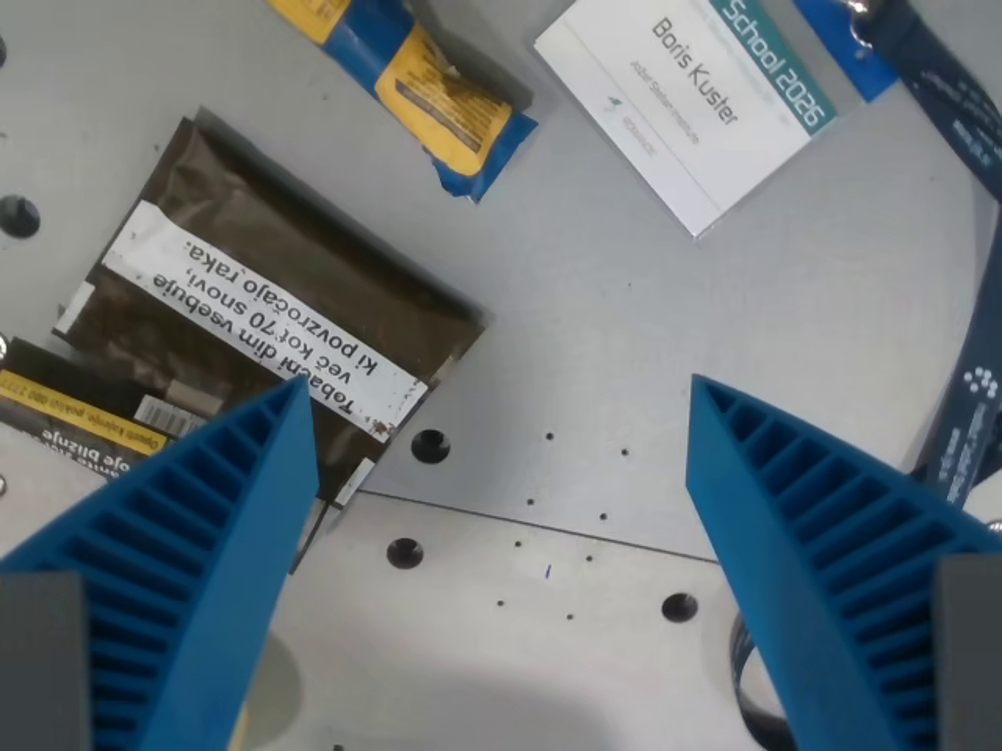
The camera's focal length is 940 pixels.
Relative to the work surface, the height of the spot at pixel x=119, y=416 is 1.0 inches.
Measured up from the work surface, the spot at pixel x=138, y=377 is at 0.6 inches.
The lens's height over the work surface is 15.2 inches.
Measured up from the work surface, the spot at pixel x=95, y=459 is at 1.2 inches.
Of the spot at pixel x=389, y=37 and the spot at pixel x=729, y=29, the spot at pixel x=729, y=29 is lower.
